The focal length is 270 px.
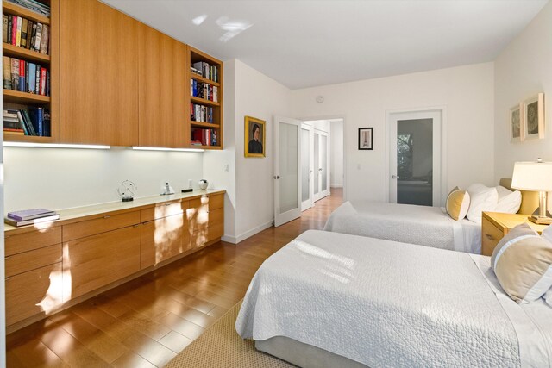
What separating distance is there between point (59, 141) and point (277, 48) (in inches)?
106

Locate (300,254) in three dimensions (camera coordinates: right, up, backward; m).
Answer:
(0.18, -0.52, -1.98)

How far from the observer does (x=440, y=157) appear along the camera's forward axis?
458 cm

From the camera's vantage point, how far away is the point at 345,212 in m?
3.52

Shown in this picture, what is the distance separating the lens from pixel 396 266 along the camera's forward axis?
175 cm

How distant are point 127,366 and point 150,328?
369 mm

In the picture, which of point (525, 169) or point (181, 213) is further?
point (181, 213)

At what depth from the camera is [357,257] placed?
1.93 m

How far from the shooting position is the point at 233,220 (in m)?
4.07

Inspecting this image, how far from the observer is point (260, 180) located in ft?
15.5

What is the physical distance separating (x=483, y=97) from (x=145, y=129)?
4883 mm

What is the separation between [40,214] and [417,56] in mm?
4766

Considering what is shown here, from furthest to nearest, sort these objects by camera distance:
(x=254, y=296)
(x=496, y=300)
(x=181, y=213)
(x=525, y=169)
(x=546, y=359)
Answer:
(x=181, y=213) → (x=525, y=169) → (x=254, y=296) → (x=496, y=300) → (x=546, y=359)

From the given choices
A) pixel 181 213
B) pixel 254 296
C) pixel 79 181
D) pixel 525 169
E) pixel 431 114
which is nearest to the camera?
pixel 254 296

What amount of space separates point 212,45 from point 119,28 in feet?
3.67

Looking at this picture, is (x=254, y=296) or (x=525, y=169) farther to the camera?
(x=525, y=169)

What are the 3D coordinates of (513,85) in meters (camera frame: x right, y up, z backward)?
(3.01, 1.25, -3.41)

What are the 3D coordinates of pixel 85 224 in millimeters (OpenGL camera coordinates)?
(-1666, -355, -2359)

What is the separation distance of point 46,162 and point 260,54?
2.83 metres

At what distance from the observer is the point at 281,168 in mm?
5234

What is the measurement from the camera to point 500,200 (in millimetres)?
2842

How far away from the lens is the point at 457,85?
171 inches

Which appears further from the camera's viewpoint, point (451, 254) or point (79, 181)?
point (79, 181)
